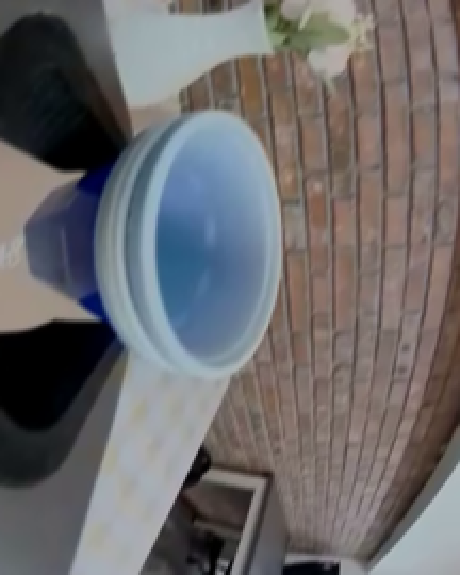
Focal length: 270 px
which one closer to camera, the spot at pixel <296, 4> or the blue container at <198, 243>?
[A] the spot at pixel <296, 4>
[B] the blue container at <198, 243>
B
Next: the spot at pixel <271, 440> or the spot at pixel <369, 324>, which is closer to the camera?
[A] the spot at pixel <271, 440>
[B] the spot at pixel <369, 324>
B
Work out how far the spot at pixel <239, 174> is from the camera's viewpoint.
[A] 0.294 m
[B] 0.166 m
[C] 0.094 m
C
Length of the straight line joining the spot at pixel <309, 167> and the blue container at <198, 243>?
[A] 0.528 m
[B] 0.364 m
A
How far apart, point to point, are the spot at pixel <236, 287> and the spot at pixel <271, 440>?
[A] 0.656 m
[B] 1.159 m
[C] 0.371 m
B
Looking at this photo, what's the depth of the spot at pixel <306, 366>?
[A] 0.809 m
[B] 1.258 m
A
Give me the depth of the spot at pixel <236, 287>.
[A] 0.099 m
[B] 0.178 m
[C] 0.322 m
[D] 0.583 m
A
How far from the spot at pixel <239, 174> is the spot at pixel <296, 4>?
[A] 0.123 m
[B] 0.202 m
B
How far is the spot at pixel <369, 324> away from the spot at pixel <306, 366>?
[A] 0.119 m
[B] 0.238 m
B
